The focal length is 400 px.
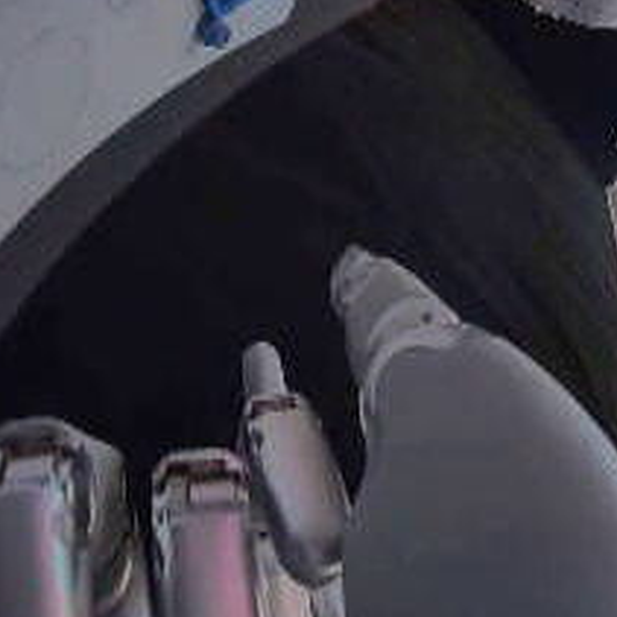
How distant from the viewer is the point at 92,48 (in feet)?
0.629

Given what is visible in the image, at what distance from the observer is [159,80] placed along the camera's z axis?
0.904 ft

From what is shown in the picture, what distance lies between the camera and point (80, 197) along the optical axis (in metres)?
0.278

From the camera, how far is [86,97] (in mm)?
211

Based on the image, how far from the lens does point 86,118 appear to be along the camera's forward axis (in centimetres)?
22.2
